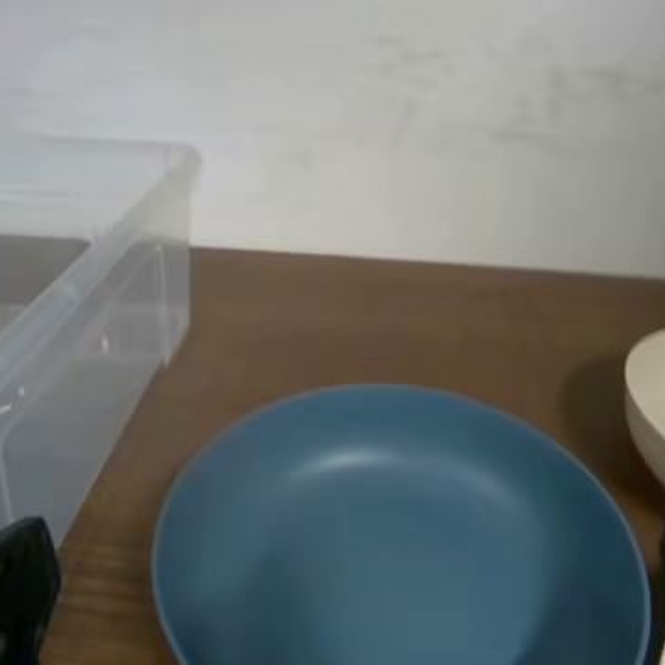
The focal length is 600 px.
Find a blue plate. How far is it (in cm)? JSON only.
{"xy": [394, 527], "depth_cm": 31.4}
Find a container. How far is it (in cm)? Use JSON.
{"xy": [36, 333], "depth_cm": 21.8}
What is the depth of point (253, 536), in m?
0.299
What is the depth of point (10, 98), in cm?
57.8
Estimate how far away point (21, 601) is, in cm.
8.7
